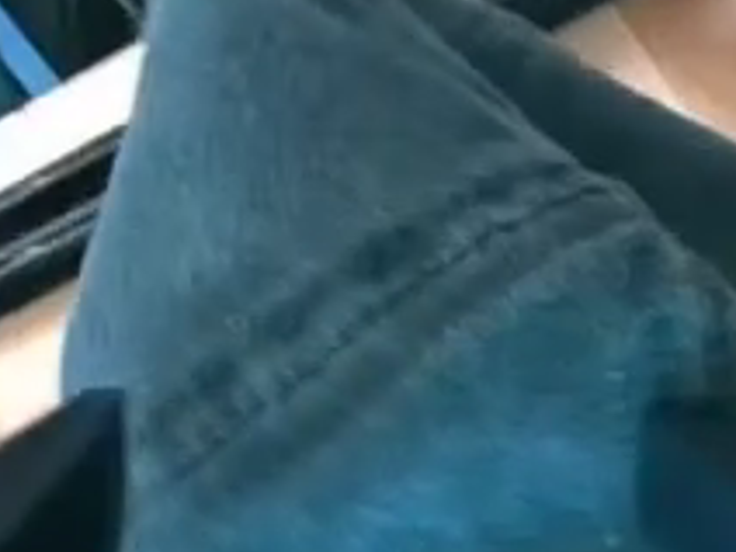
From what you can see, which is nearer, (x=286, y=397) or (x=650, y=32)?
(x=286, y=397)

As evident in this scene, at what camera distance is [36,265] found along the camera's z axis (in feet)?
1.645

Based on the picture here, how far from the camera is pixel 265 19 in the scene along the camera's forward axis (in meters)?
0.122

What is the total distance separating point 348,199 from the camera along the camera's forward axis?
0.373ft

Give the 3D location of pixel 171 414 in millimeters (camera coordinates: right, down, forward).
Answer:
(-20, 14, 113)

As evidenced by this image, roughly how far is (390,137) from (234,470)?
0.037 metres

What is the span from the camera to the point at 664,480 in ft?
0.323

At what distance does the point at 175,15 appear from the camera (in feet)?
0.418

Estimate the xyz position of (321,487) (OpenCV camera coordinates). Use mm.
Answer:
(-5, 20, 107)

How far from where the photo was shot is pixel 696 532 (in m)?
0.093

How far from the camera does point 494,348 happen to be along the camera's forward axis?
0.105 m

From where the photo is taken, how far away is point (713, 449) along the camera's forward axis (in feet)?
0.311

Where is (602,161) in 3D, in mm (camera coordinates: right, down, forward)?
(26, -13, 128)

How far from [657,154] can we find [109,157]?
0.436 meters

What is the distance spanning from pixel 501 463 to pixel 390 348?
0.048 ft

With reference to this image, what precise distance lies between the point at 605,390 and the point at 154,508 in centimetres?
4.5

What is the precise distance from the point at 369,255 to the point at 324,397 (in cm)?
1.5

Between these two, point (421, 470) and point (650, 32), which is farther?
point (650, 32)

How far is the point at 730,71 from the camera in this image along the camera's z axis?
411 mm
